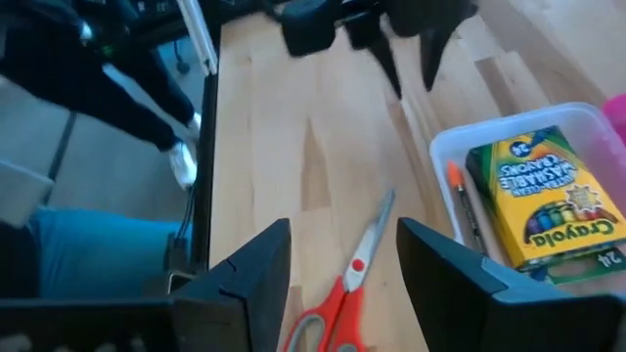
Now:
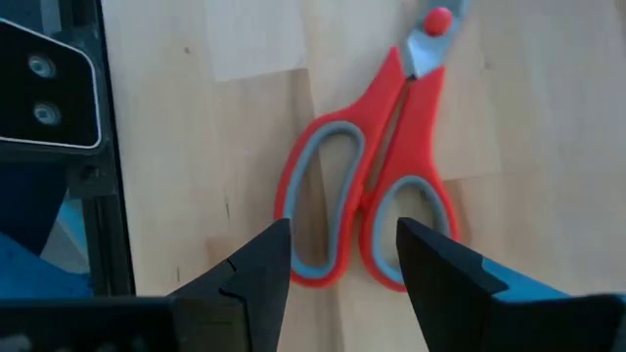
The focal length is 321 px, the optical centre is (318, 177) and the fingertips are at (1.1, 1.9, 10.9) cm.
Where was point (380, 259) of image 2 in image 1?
out of view
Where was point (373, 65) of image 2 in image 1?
[331, 285]
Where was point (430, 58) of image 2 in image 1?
[356, 282]
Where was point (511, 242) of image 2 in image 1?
out of view
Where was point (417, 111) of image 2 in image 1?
[349, 309]
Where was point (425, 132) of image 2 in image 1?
[354, 319]
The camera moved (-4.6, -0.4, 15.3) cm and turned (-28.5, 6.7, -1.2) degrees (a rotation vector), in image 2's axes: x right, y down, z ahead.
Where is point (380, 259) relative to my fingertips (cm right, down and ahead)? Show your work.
In image 1: out of view, so can't triangulate
Estimated depth: about 12.8 cm
Right of the camera = (x - centre x) * depth / focal length = (380 - 318) * 12.8 / 321 = 2.5 cm
Down from the camera = (y - centre y) * depth / focal length = (259 - 177) * 12.8 / 321 = 3.3 cm
From the fingertips = (right, down, depth) - fingertips = (2.5, 3.3, 12.8) - (1.1, 1.9, 10.9) = (1.4, 1.4, 1.9) cm
If I closed now, would that point be between the fingertips? no
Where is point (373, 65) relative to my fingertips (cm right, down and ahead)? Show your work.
In image 1: (331, 285)
Lens distortion: small
With the camera's turn undone = (331, 285) rotated by (28.5, -6.7, 1.2) degrees = (292, 121)
Parallax in x = 292 - 373 = -81 px
Pixels from centre = 292 - 318 = -26 px
Depth = (focal length * move right - pixels from centre * move ahead) / parallax = (321 * (-4.6) - (-26) * 15.3) / (-81) = (-1476.6 - (-397.8)) / (-81) = -1078.8 / (-81) = 13.3 cm
Right of the camera = (x - centre x) * depth / focal length = (373 - 318) * 13.3 / 321 = 2.3 cm
Down from the camera = (y - centre y) * depth / focal length = (65 - 177) * 13.3 / 321 = -4.6 cm
From the fingertips = (right, down, depth) - fingertips = (2.3, -4.6, 13.3) - (1.1, 1.9, 10.9) = (1.2, -6.5, 2.4) cm
If I closed now, would that point be between the fingertips? no
